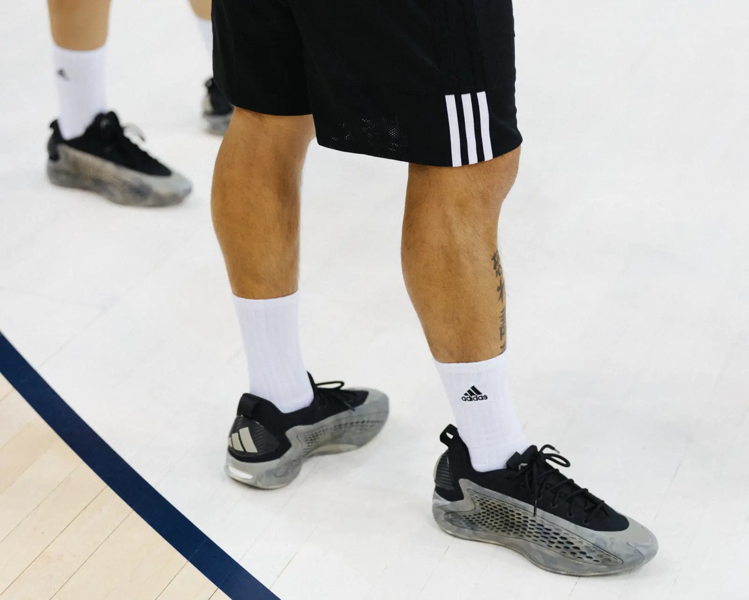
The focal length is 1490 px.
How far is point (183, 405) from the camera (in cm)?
221.5
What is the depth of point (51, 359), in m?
2.321
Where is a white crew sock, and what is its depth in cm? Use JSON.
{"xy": [484, 412], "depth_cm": 185.2}
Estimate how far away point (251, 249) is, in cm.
191.1
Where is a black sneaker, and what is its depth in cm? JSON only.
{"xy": [535, 513], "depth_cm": 187.1}
